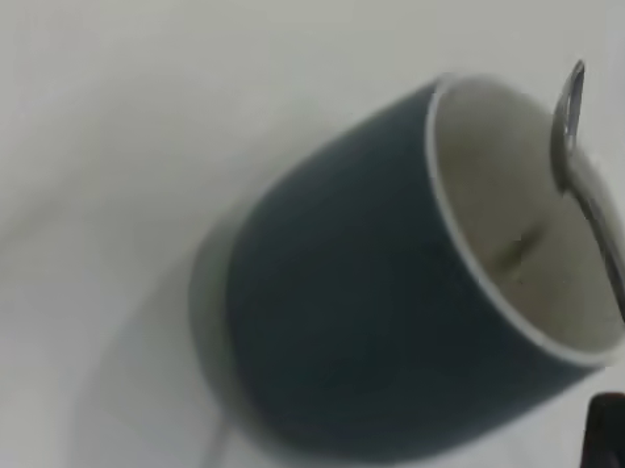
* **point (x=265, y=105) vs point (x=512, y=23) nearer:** point (x=265, y=105)
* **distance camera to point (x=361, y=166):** 19.1cm
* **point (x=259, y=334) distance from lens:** 22.0cm
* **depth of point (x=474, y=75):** 19.8cm
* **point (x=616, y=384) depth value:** 34.8cm
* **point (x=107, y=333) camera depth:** 21.2cm
